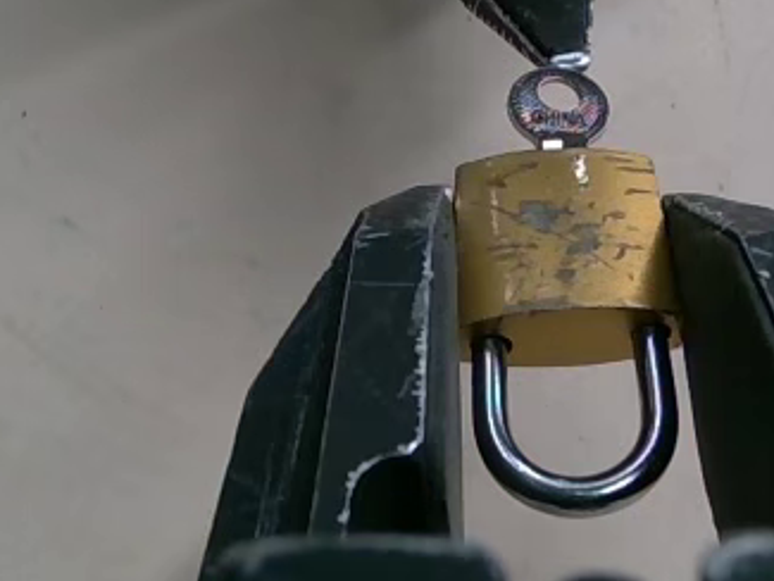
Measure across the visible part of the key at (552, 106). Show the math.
Real size: about 1.3 cm
Edges: (508, 109), (607, 103)
Size in pixels = sqrt((607 - 508)^2 + (109 - 103)^2) = 99 px
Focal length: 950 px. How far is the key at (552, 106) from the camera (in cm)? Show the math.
Distance = focal length * real size / size in pixels = 950 * 1.3 / 99 = 12.5 cm
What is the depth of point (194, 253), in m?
0.161
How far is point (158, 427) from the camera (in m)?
0.144
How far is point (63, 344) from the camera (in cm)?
14.4
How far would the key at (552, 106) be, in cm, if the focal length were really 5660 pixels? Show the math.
Distance = focal length * real size / size in pixels = 5660 * 1.3 / 99 = 74.3 cm
